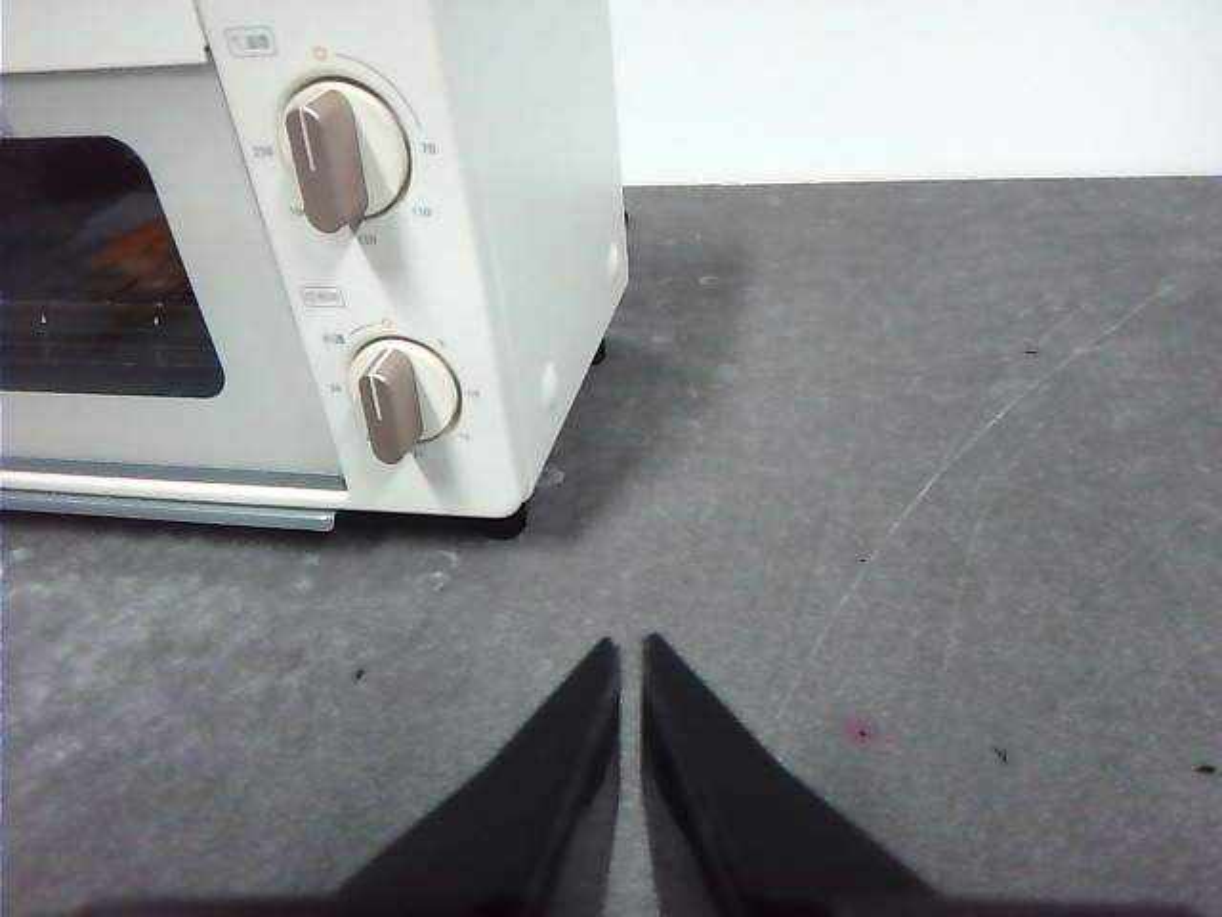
Q: Estimate the knob @ (346,144)'s real width, not how big it looks in the image. Give it in inches.
A: 1.2 inches
